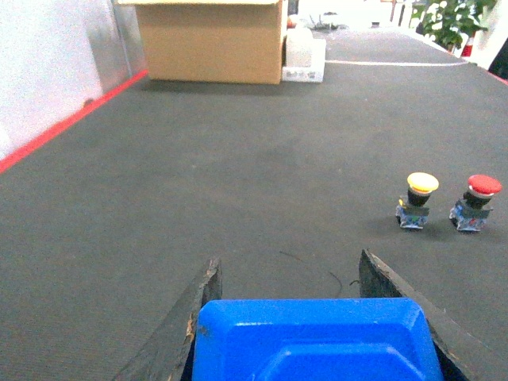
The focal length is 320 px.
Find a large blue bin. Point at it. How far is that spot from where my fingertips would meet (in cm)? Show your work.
Where the fingertips would meet: at (290, 271), depth ≈ 10.0 cm
Large blue bin: at (330, 339), depth ≈ 6.1 cm
Ahead = object depth − fingertip depth = 6.1 − 10.0 = -3.9 cm
Right of the fingertips ≈ 0.4 cm
Down from the fingertips ≈ 0.4 cm
Total distance = √(ahead² + right² + down²) = √((-3.9)² + 0.4² + 0.4²) = 3.9 cm
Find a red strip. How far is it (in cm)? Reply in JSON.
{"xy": [55, 130], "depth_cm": 80.2}
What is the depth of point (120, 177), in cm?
61.0
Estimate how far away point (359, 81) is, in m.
1.104
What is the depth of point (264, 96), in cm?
97.6
